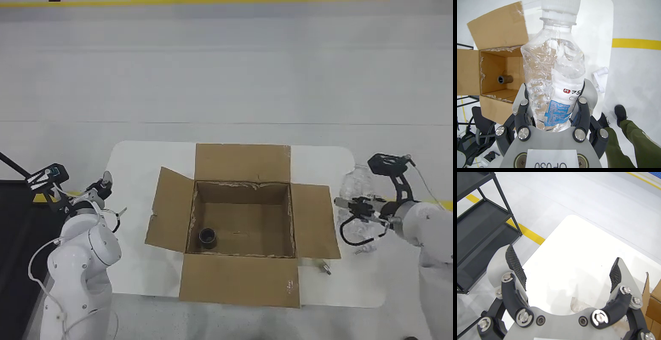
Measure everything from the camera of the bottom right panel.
Taking depth into account, the spot at column 634, row 230 and the black shelf rack at column 461, row 222 are 76.5 inches apart.
Relative to the camera, the black shelf rack at column 461, row 222 sits at a depth of 31.7 inches.
In this image, the depth of the spot at column 634, row 230 is roughly 51.9 inches.
Straight-line distance, the spot at column 579, row 223 to the spot at column 458, row 319: 50.1 inches.
